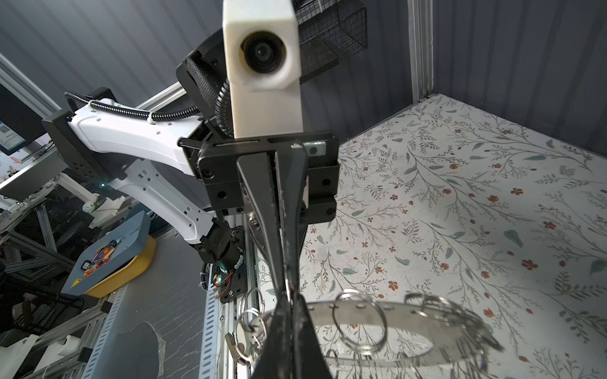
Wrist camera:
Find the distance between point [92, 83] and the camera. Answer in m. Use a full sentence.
The estimated depth of point [92, 83] from the camera is 0.557 m.
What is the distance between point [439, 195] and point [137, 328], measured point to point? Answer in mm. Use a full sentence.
The direct distance between point [439, 195] and point [137, 328] works out to 822 mm.
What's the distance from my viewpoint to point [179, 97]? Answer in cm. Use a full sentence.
Relative to the camera, point [179, 97] sits at a depth of 61.4 cm.
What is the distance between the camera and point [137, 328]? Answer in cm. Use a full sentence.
Point [137, 328] lies at roughly 57.3 cm from the camera.
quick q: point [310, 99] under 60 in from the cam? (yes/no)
yes
